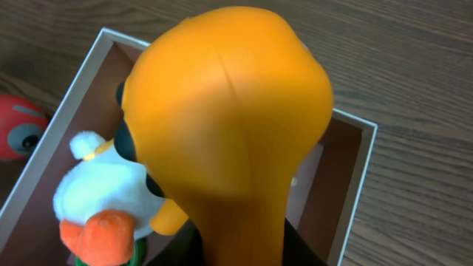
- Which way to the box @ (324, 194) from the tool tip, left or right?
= right
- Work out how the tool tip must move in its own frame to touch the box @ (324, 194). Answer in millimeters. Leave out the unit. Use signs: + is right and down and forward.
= (70, 51, 78)
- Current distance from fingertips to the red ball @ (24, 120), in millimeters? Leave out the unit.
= 221
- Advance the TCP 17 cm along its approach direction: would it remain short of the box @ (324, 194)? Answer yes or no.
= no
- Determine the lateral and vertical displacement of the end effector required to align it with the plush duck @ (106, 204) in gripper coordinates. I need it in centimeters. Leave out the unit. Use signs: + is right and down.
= (-8, 4)
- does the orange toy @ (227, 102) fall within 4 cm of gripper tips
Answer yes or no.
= no
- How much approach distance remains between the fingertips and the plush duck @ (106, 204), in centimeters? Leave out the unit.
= 5
